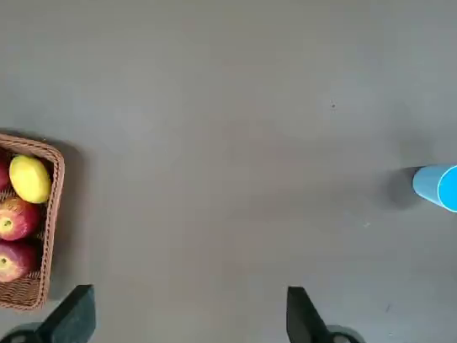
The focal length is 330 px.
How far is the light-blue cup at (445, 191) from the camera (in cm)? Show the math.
Physical span ~ 6.6 cm
Edge pixels: (445, 165), (445, 207)
Span in pixels = 207 - 165 = 42 px
Depth = focal length * physical span / span in pixels = 330 * 6.6 / 42 = 51.9 cm
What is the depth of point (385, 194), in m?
0.592
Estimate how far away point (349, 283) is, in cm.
61.9
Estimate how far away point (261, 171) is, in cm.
58.7
